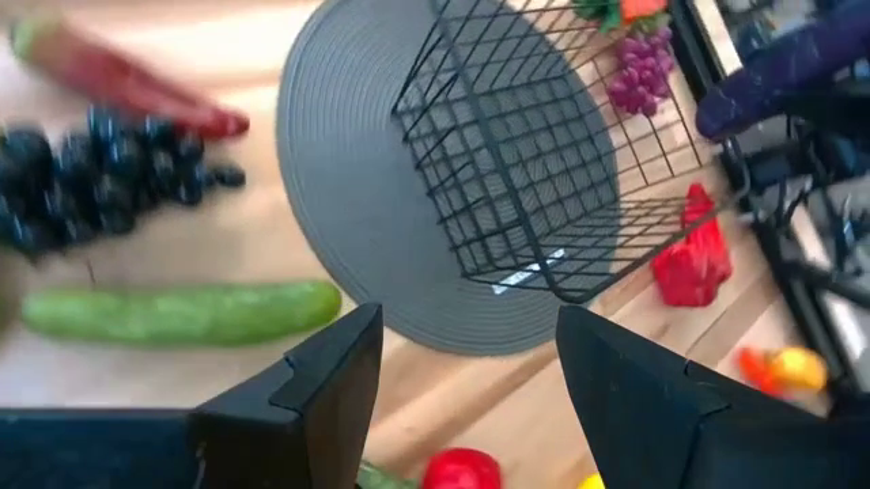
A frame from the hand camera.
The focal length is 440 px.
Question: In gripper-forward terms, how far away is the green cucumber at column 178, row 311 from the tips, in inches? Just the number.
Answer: 4.7

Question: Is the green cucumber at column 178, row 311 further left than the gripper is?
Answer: Yes

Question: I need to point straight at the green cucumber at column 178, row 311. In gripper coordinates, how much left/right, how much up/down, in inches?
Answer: 6.1 left; 2.4 down

